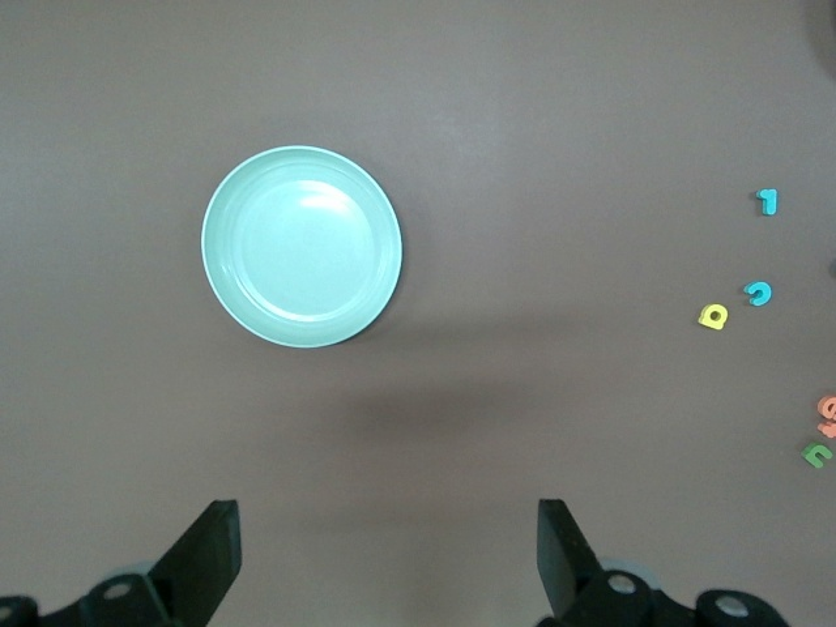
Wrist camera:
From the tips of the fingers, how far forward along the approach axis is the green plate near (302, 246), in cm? 36.2 cm.
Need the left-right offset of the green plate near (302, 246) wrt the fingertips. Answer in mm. I'd say 112 mm left.
